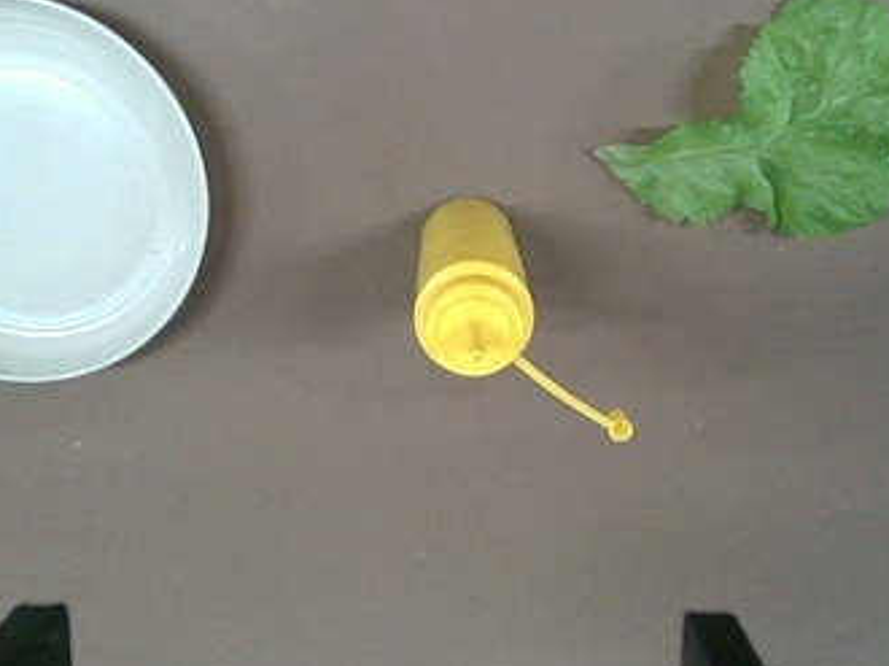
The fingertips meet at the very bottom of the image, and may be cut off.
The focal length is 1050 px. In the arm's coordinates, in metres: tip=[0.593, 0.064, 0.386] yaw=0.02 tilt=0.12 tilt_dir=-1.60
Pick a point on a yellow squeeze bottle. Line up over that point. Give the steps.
Yellow squeeze bottle: at (475, 316)
Going straight down, the gripper lands at: (429, 196)
Gap right in the picture ≈ 0.021 m
Gap up in the picture ≈ -0.019 m
Picture right, in the arm's axes = (cos(yaw), sin(yaw)) = (cos(0.02), sin(0.02)) = (1.000, 0.020)
Picture up, in the arm's axes = (-sin(yaw), cos(yaw)) = (-0.020, 1.000)
Move = gap right * picture right + gap up * picture up = 0.021 * (1.000, 0.020) + (-0.019) * (-0.020, 1.000) = (0.021, -0.019) m
Target = tip + move = (0.593, 0.064) + (0.021, -0.019) = (0.614, 0.045) m
Length of the move = sqrt(0.021^2 + (-0.019)^2) = 0.028 m
Lined up before the move (within 0.02 m)? 0.028 >= 0.02, so no
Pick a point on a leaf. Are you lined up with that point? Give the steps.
Leaf: at (828, 136)
Going straight down, the gripper lands at: (429, 196)
Gap right in the picture ≈ 0.201 m
Gap up in the picture ≈ 0.031 m
Picture right, in the arm's axes = (cos(yaw), sin(yaw)) = (cos(0.02), sin(0.02)) = (1.000, 0.020)
Picture up, in the arm's axes = (-sin(yaw), cos(yaw)) = (-0.020, 1.000)
Move = gap right * picture right + gap up * picture up = 0.201 * (1.000, 0.020) + 0.031 * (-0.020, 1.000) = (0.200, 0.035) m
Target = tip + move = (0.593, 0.064) + (0.200, 0.035) = (0.793, 0.099) m
Length of the move = sqrt(0.200^2 + 0.035^2) = 0.203 m
Lined up (within 0.02 m)? 0.203 >= 0.02, so no
